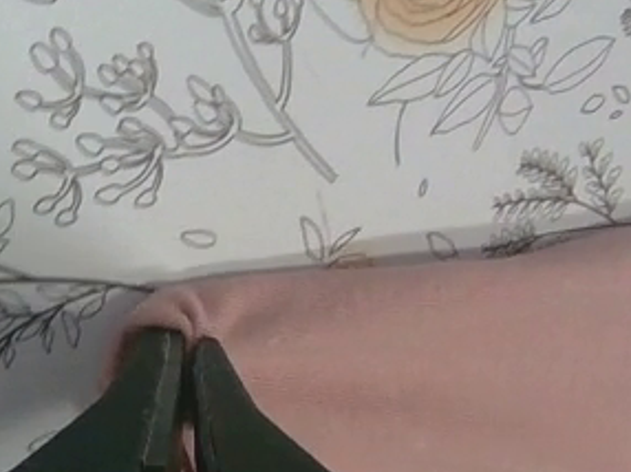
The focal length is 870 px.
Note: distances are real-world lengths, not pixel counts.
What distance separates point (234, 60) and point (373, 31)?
28 mm

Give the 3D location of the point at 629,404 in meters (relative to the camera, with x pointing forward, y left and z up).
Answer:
(0.230, -0.078, -0.043)

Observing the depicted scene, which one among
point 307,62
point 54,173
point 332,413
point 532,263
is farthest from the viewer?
point 532,263

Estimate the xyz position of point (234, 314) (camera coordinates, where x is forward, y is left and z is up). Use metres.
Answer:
(0.156, 0.015, -0.014)

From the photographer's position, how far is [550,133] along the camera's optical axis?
0.631ft

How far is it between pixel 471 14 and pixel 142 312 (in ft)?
0.273

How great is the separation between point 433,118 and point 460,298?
4.0 centimetres

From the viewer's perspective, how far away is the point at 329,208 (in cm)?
16.5

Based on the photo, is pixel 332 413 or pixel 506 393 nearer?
pixel 332 413

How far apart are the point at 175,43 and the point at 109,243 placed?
0.112ft

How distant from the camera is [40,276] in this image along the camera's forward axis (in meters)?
0.135

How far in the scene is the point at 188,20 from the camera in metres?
0.136

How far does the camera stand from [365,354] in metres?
0.175

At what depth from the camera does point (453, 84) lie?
0.172 m

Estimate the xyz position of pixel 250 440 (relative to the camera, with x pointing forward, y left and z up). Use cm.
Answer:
(9.5, 0.7, -2.2)

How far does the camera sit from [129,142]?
137 mm

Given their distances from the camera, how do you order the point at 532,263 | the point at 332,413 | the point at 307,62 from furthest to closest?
the point at 532,263 → the point at 332,413 → the point at 307,62

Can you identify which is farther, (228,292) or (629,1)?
(629,1)

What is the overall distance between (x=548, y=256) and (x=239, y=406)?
11.4 centimetres

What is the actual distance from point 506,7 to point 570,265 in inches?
2.49

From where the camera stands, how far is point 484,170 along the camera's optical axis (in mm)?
185

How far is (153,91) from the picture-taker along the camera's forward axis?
13.6cm
